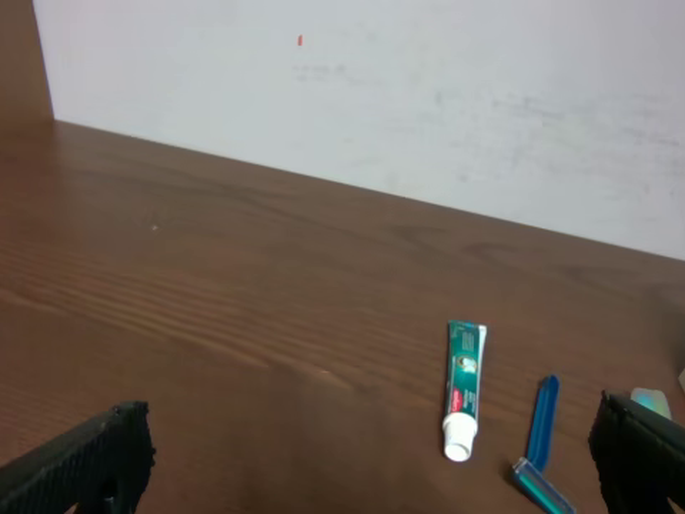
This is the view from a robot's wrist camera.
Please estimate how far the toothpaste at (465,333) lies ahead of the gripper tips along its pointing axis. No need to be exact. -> 24 cm
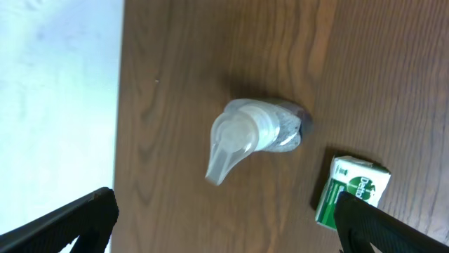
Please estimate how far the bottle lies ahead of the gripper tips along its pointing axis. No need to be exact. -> 9 cm
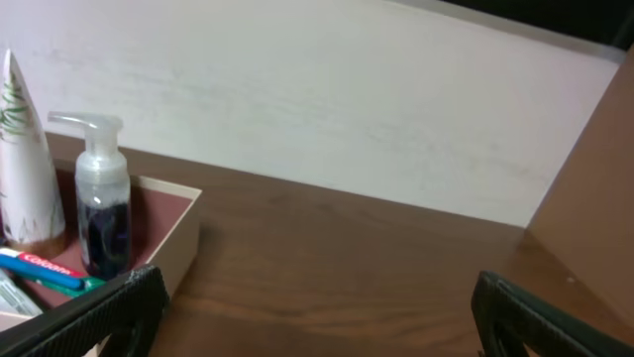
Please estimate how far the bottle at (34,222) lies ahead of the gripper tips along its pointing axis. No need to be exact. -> 19 cm
